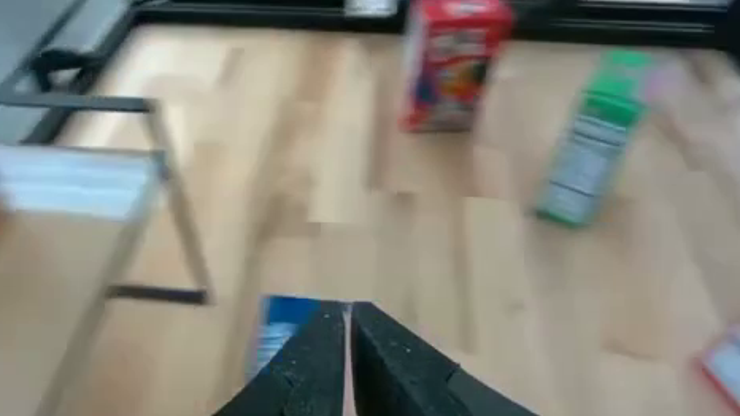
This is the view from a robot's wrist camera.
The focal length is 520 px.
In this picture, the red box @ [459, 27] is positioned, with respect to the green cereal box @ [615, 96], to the left.
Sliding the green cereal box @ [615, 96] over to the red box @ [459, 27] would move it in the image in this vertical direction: up.
